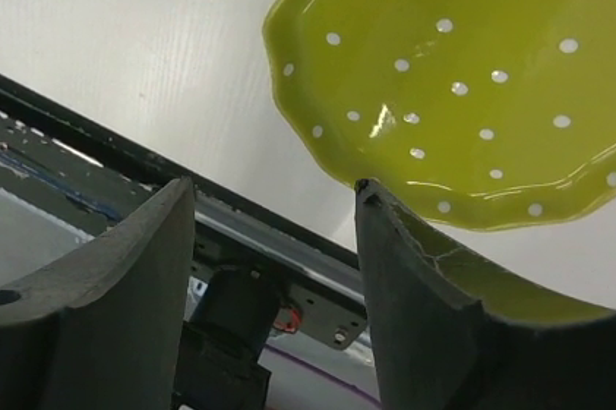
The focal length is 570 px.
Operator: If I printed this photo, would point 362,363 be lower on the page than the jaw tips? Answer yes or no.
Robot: Yes.
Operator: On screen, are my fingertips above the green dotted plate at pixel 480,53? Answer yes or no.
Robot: No.
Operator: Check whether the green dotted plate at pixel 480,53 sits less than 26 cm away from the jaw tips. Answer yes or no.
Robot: Yes.
